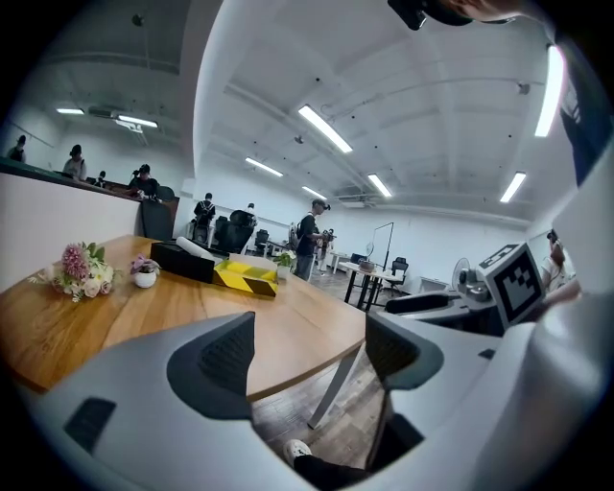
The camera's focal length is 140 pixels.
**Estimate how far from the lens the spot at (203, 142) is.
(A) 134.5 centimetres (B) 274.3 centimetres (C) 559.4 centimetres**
B

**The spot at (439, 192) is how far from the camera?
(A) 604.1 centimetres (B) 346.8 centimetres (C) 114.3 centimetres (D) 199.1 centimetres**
B

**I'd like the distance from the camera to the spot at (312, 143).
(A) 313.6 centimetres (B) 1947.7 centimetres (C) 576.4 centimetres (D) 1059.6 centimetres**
A

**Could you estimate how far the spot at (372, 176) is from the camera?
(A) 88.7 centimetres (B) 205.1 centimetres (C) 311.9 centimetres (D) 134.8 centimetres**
C

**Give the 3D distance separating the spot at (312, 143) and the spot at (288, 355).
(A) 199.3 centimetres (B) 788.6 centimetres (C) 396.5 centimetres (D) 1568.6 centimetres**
C

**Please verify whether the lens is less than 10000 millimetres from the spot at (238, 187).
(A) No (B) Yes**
B

